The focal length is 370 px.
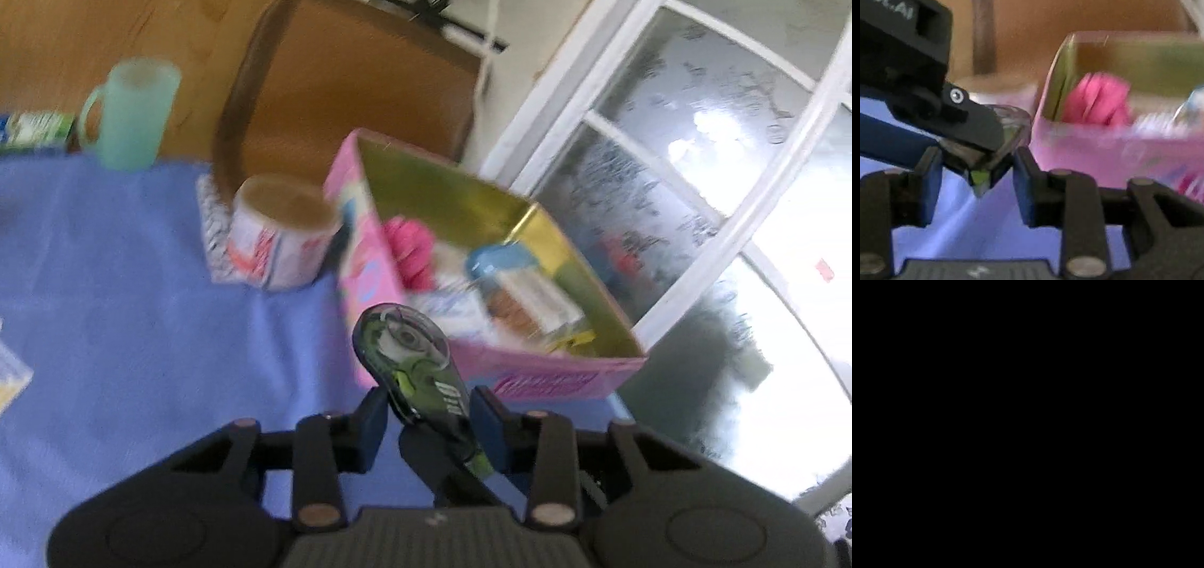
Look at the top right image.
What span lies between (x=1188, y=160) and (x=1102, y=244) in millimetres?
160

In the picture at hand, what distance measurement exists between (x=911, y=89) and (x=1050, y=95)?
0.220m

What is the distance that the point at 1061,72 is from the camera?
41.9 cm

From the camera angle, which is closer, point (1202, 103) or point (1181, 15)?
point (1202, 103)

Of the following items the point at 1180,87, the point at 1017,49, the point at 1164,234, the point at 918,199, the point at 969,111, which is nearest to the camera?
the point at 1164,234

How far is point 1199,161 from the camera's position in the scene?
0.686 feet

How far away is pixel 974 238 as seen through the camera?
0.757 feet

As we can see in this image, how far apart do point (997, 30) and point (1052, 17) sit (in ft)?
0.280

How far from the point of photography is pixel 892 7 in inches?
2.91

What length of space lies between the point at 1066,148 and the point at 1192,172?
79 millimetres

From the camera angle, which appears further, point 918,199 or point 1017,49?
point 1017,49

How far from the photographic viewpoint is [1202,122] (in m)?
0.266

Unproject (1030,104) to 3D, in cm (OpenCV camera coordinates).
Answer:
(-0.2, -3.3, 34.3)

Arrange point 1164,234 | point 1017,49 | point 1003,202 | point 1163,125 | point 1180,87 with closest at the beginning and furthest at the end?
point 1164,234 < point 1003,202 < point 1163,125 < point 1180,87 < point 1017,49

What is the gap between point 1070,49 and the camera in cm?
47.3

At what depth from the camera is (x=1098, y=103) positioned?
319 millimetres

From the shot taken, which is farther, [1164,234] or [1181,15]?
[1181,15]

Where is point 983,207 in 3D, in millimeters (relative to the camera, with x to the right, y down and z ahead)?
(-33, 48, 257)

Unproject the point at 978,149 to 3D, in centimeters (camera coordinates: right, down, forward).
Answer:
(-2.2, 0.4, 15.3)

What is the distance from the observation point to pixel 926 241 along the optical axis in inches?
8.90

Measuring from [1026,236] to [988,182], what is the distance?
3.26 inches

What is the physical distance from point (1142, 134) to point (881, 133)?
141 millimetres

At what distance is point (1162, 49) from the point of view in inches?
18.53
